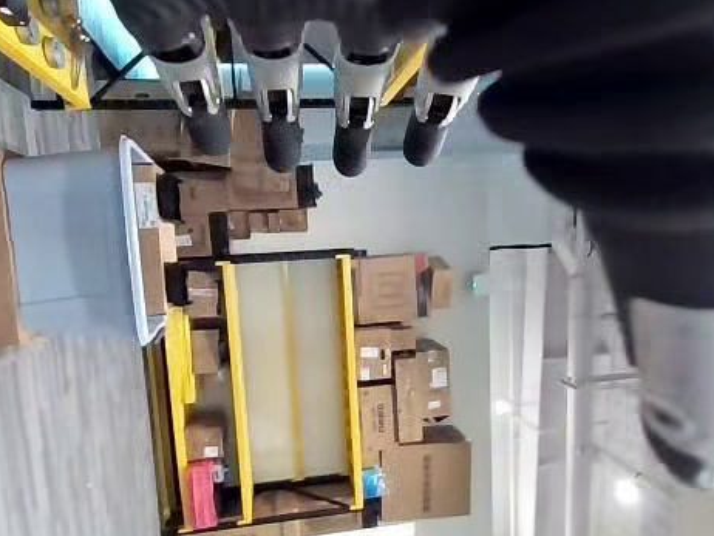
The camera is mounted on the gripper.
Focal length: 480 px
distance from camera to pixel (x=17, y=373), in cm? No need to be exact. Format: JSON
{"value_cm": 132}

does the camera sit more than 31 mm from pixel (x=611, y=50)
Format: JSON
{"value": true}

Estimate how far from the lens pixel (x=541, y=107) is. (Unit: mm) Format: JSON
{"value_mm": 90}

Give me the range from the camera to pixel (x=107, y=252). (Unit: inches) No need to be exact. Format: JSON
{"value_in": 43}

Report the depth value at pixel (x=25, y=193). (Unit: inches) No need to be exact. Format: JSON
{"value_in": 41}

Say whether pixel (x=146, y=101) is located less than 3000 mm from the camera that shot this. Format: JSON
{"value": true}

